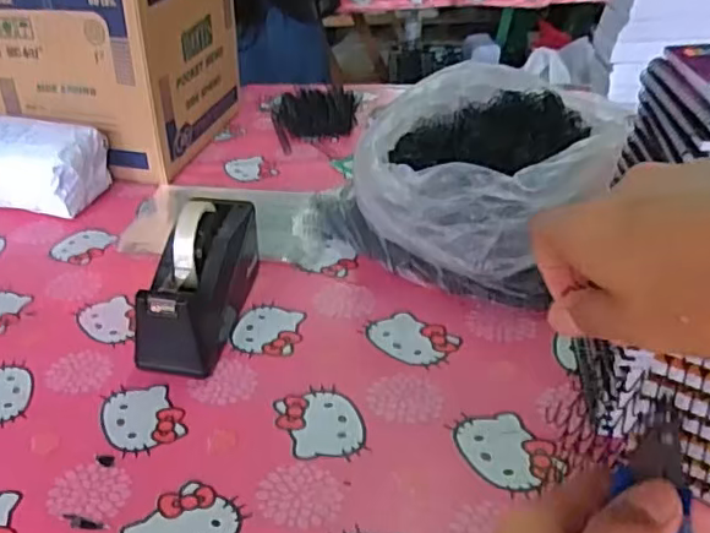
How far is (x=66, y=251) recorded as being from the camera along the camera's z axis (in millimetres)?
844

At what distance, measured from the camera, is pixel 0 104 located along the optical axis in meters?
1.006

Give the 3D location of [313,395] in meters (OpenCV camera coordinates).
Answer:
(-0.041, 0.120, 0.640)

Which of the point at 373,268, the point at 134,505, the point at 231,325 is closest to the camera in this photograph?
the point at 134,505

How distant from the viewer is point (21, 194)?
3.005 ft

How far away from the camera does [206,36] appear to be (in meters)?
1.074

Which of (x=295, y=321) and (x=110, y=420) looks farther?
(x=295, y=321)

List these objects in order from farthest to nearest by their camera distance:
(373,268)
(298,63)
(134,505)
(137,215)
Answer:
(298,63) > (137,215) > (373,268) > (134,505)

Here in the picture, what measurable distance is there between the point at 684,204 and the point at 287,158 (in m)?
0.887

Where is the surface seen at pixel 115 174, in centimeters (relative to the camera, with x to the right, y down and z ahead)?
(-36.0, -13.8, 99.8)

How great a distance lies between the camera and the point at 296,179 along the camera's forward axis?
3.388ft

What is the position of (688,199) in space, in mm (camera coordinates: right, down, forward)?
(100, -20, 231)

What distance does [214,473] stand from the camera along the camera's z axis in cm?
55.9

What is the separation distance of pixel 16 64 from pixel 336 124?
1.658ft

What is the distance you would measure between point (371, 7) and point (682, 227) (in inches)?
82.04

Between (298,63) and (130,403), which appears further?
(298,63)

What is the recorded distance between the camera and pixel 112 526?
51.2 centimetres

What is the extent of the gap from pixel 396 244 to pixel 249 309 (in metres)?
0.184

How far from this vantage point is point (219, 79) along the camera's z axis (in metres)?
1.132

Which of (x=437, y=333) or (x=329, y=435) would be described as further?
(x=437, y=333)

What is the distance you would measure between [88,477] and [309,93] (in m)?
0.867

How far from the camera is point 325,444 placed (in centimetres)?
59.1

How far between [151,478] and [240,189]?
53.9 centimetres
